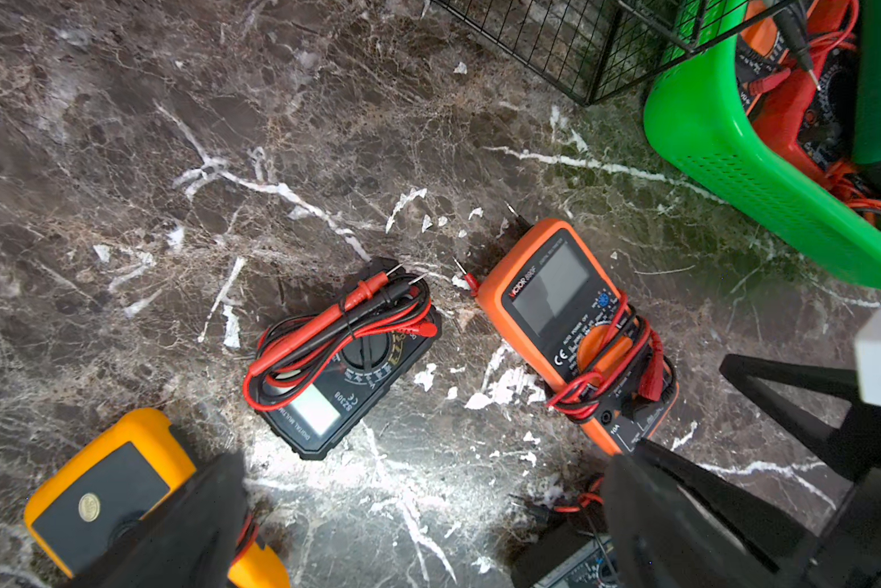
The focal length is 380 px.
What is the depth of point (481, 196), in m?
0.291
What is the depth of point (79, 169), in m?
0.224
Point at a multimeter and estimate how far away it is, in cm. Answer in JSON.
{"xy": [126, 471], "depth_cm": 20.1}
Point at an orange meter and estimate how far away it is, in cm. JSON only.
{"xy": [555, 305], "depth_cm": 25.8}
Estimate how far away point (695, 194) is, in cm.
34.6
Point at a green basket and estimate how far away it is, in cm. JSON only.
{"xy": [699, 130], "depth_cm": 26.4}
